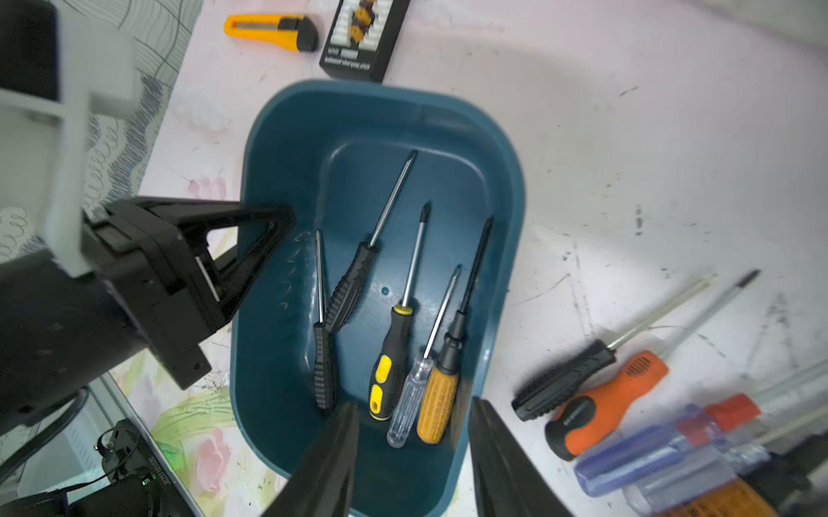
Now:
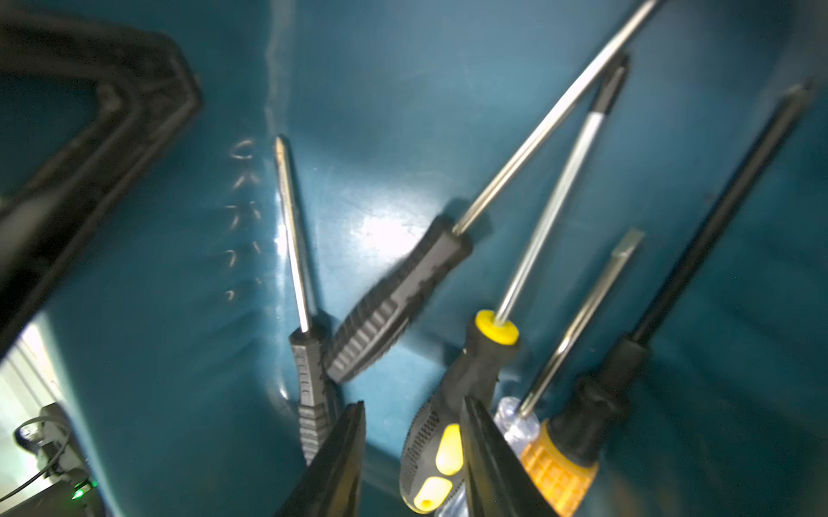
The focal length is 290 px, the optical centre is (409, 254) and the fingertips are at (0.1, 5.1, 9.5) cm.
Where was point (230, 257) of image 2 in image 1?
[288, 286]
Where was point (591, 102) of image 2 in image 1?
[420, 218]
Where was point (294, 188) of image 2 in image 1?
[322, 252]
